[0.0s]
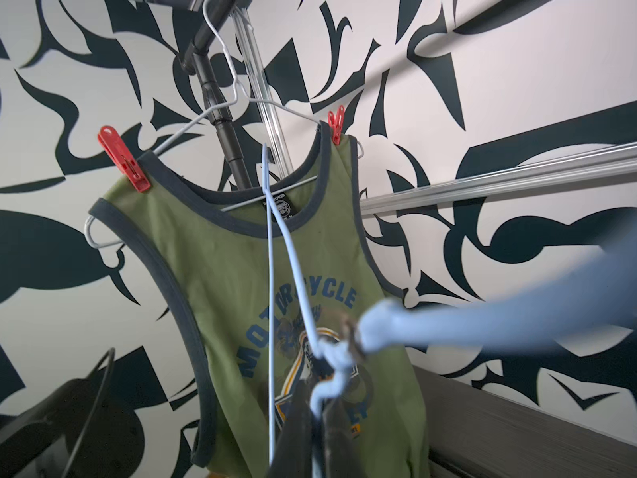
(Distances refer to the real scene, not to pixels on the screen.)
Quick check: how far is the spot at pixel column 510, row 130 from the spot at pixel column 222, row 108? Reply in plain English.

Straight-line distance, the spot at pixel column 510, row 130 to the spot at pixel column 222, row 108: 16.8 in.

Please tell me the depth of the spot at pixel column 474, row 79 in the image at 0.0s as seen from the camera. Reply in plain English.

In camera coordinates, the spot at pixel column 474, row 79 in the image at 0.0s has a depth of 15.8 in.

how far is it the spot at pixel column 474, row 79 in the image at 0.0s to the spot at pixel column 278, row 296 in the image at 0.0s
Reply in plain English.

The real-world distance between the spot at pixel column 474, row 79 in the image at 0.0s and the spot at pixel column 278, row 296 in the image at 0.0s is approximately 16.4 in.

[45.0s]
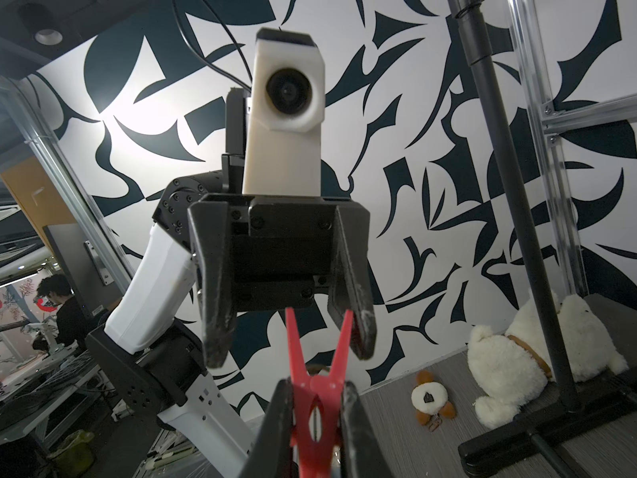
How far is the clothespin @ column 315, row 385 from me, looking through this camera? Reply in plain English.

The camera is separated from the clothespin @ column 315, row 385 by 3.3 in.

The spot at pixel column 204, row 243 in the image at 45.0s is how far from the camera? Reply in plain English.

The spot at pixel column 204, row 243 in the image at 45.0s is at a depth of 5.2 in.

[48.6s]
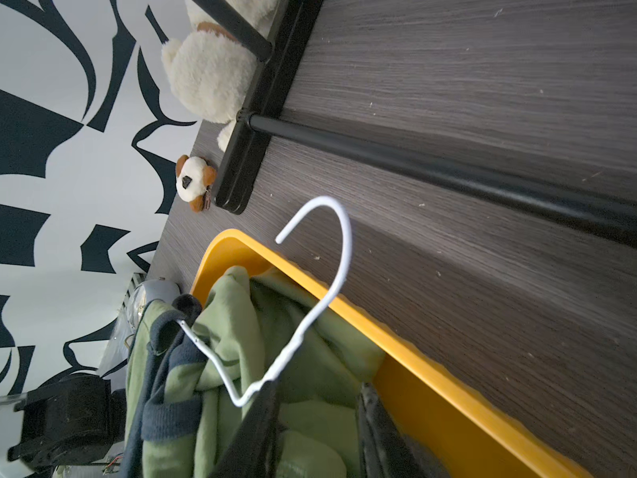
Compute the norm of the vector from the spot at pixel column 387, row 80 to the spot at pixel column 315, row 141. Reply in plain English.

The segment joining the spot at pixel column 387, row 80 and the spot at pixel column 315, row 141 has a length of 3.5 in.

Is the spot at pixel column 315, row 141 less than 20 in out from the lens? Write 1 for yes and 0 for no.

1

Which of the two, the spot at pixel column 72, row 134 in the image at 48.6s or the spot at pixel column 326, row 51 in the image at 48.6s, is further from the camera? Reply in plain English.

Between the spot at pixel column 72, row 134 in the image at 48.6s and the spot at pixel column 326, row 51 in the image at 48.6s, the greater distance from the camera belongs to the spot at pixel column 72, row 134 in the image at 48.6s.

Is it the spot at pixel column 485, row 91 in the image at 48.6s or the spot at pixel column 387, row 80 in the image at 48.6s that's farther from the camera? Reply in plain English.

Out of the spot at pixel column 485, row 91 in the image at 48.6s and the spot at pixel column 387, row 80 in the image at 48.6s, the one further from the camera is the spot at pixel column 387, row 80 in the image at 48.6s.

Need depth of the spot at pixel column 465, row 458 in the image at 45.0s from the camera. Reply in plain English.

Looking through the camera, the spot at pixel column 465, row 458 in the image at 45.0s is about 16.6 in away.

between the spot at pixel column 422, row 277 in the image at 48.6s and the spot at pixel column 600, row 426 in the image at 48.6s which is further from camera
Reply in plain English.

When the spot at pixel column 422, row 277 in the image at 48.6s and the spot at pixel column 600, row 426 in the image at 48.6s are compared by camera distance, the farther is the spot at pixel column 422, row 277 in the image at 48.6s.

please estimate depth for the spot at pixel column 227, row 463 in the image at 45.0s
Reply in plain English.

Seen from the camera, the spot at pixel column 227, row 463 in the image at 45.0s lies at a depth of 15.1 in.

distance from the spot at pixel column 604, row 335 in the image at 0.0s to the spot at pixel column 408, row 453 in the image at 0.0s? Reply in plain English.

The real-world distance between the spot at pixel column 604, row 335 in the image at 0.0s and the spot at pixel column 408, row 453 in the image at 0.0s is approximately 13.4 in.

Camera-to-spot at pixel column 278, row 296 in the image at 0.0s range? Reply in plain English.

The camera is separated from the spot at pixel column 278, row 296 in the image at 0.0s by 13.0 in.

